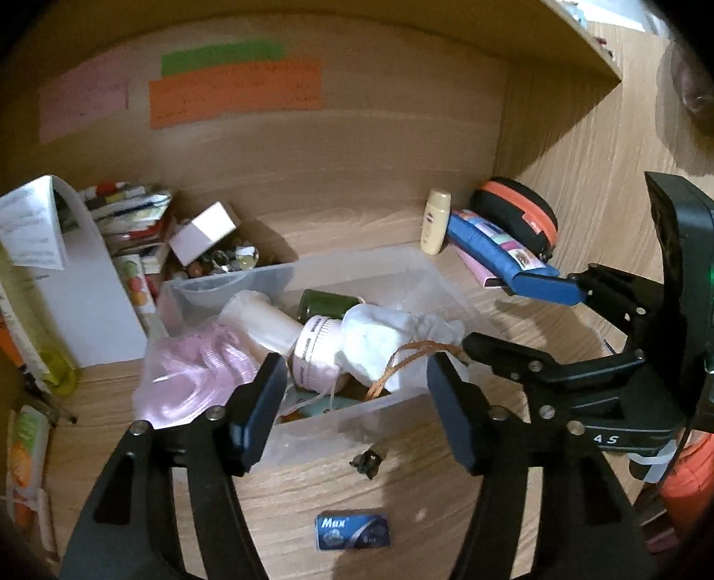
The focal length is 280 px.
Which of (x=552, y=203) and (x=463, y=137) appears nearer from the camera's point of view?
(x=552, y=203)

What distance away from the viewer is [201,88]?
8.49 inches

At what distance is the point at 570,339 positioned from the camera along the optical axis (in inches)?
11.50

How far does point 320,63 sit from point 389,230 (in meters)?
0.271

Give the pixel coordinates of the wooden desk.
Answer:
[303, 488]

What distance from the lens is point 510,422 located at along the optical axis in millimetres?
67

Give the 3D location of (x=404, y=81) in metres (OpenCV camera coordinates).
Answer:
(0.064, -0.281, 0.298)

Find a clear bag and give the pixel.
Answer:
(198,370)

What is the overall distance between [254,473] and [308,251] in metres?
0.302

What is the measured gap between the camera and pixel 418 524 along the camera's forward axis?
14.1cm

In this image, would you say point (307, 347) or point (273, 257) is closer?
point (307, 347)

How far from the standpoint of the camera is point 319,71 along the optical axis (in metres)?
0.257

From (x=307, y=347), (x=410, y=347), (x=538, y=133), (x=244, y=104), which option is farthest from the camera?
(x=538, y=133)

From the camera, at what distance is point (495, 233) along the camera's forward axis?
1.198ft

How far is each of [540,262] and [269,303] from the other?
1.199 feet

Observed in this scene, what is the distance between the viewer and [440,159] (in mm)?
393

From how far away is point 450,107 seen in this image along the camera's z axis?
1.126 feet

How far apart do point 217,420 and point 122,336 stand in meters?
0.243

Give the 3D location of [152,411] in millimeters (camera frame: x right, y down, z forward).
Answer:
(-99, 59, 99)
